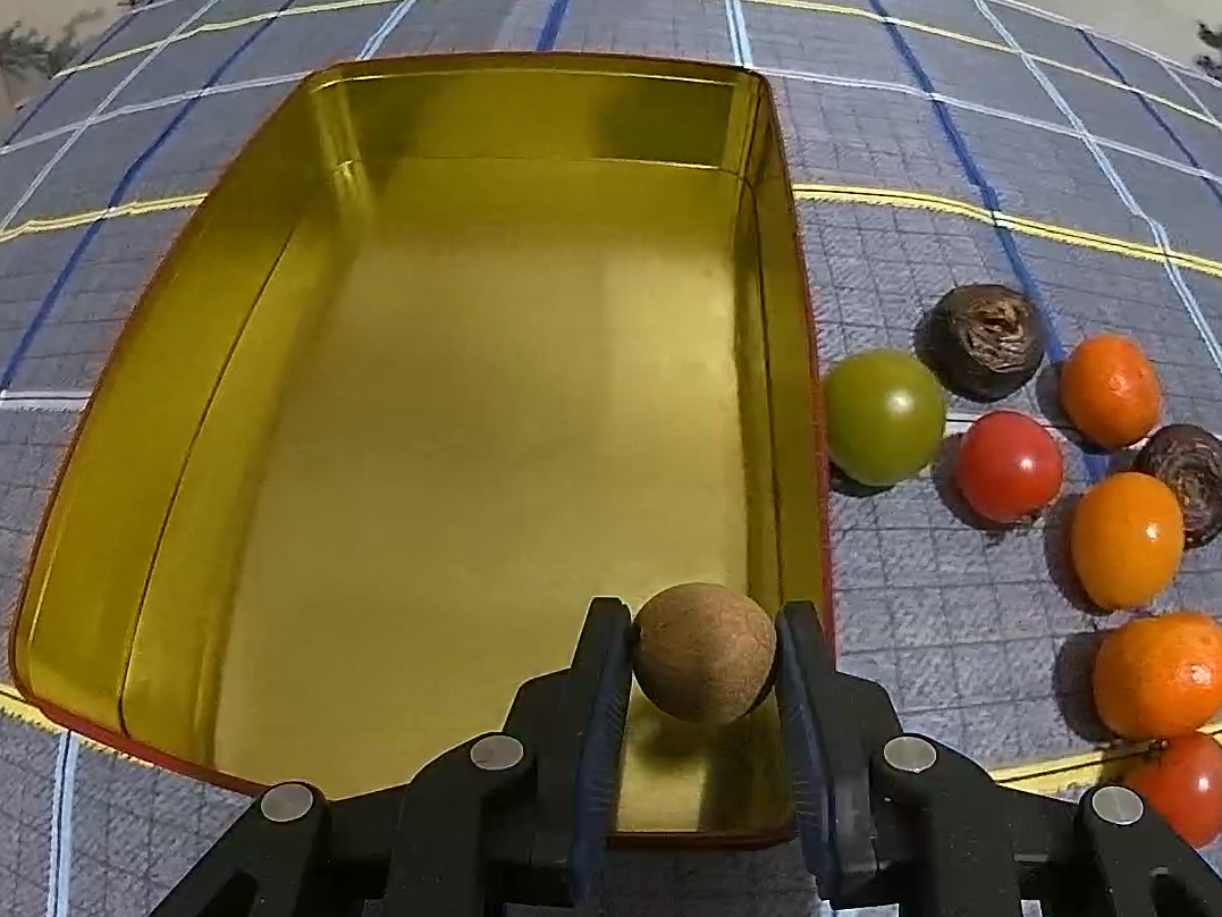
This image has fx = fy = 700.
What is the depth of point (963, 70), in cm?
35.8
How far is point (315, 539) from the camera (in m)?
0.164
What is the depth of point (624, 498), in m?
0.182
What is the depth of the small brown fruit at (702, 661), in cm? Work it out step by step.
True size ≈ 2.3 cm
Opposite edges: (697, 723), (710, 584)
Size in the image = √((710 - 697)² + (723 - 584)²) = 140 px
Distance = focal length × true size / size in the image = 700 × 2.3 / 140 = 11.5 cm
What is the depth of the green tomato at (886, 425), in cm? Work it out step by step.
True size ≈ 3.5 cm
Opposite edges: (879, 349), (892, 482)
Size in the image = √((892 - 879)² + (482 - 349)²) = 134 px
Distance = focal length × true size / size in the image = 700 × 3.5 / 134 = 18.3 cm
